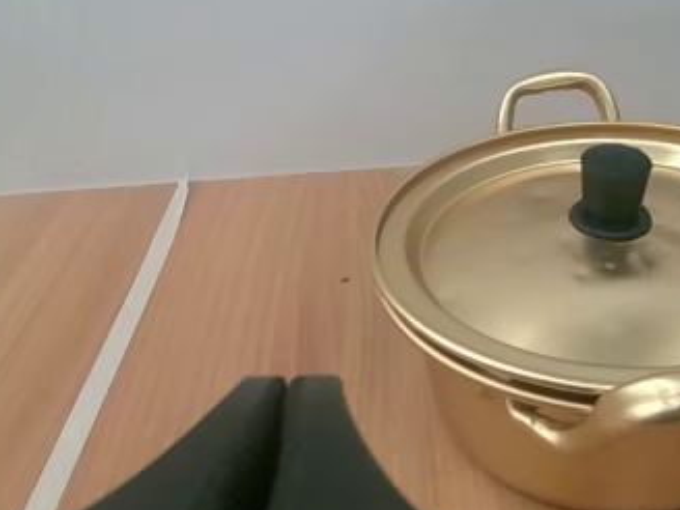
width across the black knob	0.8 inches
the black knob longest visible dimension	1.3 inches
